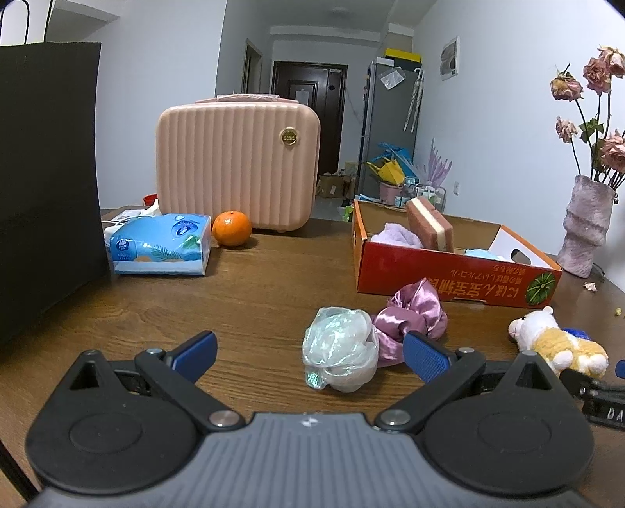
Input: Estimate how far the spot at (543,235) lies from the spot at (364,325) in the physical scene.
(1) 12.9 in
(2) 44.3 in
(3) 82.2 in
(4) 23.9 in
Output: 2
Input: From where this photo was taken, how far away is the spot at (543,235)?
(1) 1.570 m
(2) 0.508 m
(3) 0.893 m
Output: 3
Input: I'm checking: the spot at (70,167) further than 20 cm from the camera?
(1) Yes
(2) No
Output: 1
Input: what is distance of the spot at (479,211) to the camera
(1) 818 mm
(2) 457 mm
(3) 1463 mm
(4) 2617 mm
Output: 3
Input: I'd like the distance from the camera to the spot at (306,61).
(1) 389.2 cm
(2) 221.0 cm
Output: 1
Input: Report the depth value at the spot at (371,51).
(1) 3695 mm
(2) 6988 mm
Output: 1
